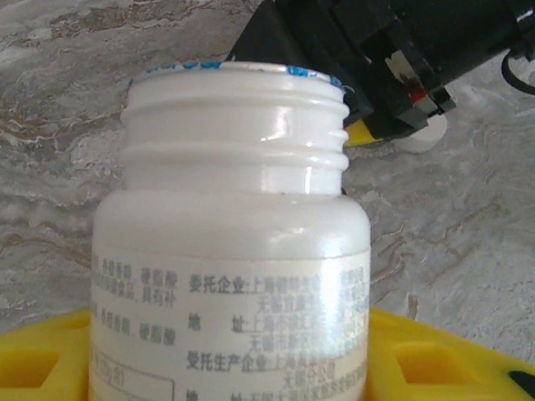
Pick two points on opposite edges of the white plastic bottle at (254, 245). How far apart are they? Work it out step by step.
True span ≈ 4.1 cm
Edges: (93, 245), (369, 245)
Span in pixels = 369 − 93 = 276 px
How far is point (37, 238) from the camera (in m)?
0.243
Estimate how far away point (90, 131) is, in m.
0.284
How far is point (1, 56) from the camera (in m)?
0.311
